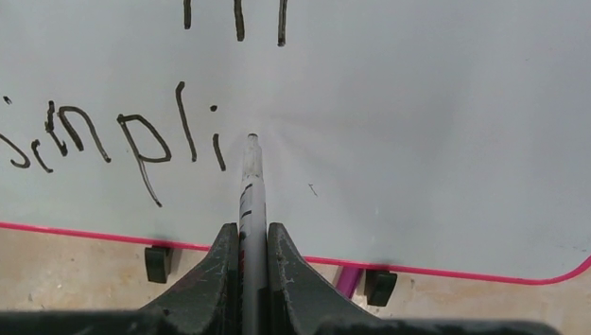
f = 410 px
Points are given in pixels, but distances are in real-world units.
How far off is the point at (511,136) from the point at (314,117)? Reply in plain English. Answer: About 98 millimetres.
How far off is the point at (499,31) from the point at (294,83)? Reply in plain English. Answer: About 87 millimetres.
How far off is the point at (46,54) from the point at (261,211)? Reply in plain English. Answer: About 125 millimetres.
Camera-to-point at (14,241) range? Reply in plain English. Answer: Its depth is about 283 millimetres.
